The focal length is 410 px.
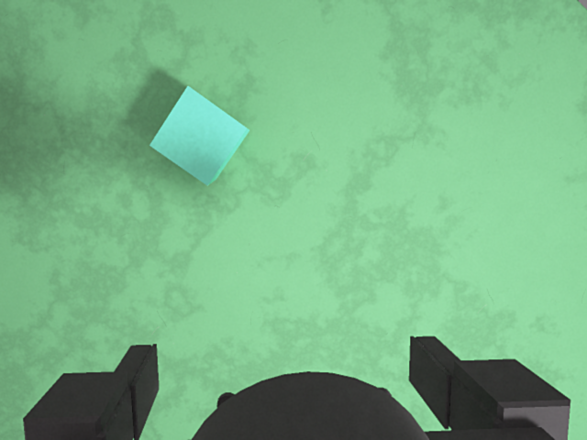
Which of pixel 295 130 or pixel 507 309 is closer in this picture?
pixel 295 130

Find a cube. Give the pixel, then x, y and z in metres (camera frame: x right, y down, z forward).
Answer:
(199, 137), at (-0.056, -0.049, 0.242)

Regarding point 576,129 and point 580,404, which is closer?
point 576,129

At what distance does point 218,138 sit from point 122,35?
10.4 cm

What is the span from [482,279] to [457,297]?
0.02 m

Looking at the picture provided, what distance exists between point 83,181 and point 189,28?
0.13m

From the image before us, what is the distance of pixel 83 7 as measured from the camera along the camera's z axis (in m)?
0.26

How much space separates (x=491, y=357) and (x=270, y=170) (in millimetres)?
219

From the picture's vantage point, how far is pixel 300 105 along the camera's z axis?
28.3 cm

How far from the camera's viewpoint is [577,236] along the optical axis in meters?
0.31

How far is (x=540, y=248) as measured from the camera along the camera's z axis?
313mm

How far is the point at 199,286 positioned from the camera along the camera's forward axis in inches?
11.88

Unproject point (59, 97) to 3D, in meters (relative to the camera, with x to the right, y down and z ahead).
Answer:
(-0.160, -0.084, 0.271)

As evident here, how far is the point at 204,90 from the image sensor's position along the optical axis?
27.7 centimetres

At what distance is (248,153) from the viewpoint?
0.940 feet

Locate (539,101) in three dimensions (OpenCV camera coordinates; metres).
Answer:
(0.164, -0.080, 0.294)

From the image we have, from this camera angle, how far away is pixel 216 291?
30.3 centimetres
